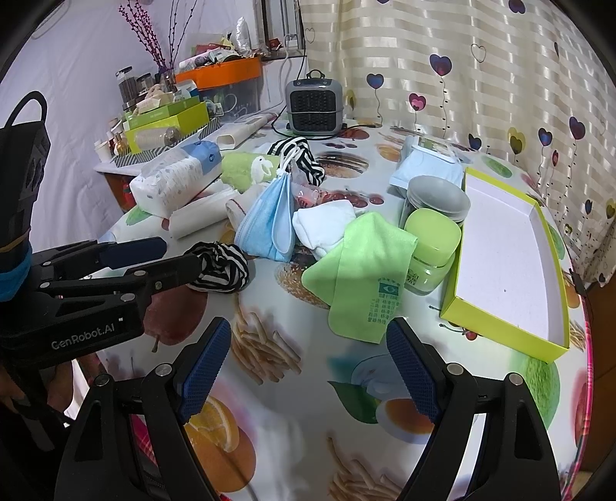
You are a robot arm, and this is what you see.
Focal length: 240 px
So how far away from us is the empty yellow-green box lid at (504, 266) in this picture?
8.1 inches.
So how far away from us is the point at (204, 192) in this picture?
13.5 inches.
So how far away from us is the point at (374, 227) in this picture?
7.5 inches.
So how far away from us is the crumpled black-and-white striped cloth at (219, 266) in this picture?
8.1 inches.
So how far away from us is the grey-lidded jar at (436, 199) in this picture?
7.9 inches.
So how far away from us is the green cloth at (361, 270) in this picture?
7.8 inches.
